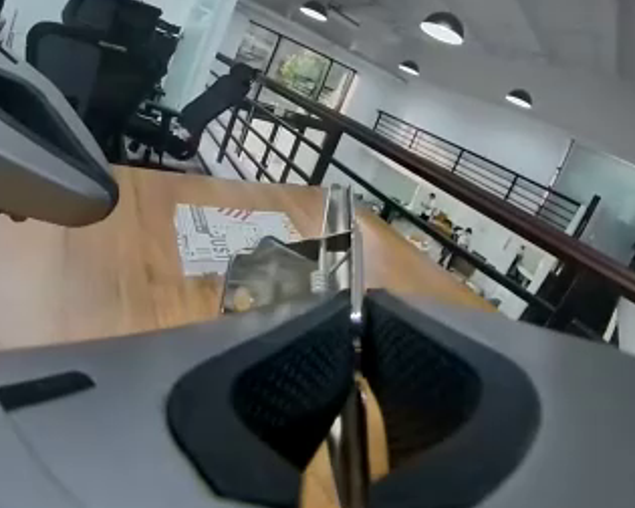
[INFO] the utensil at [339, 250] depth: 0.13 meters.
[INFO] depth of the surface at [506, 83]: 4.37 meters.
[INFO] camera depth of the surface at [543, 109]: 4.05 meters.
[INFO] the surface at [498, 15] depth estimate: 3.07 meters.
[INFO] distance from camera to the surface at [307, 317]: 0.10 meters.
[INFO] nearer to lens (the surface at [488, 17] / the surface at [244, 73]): The surface at [244, 73].
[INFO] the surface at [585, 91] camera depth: 3.43 meters.
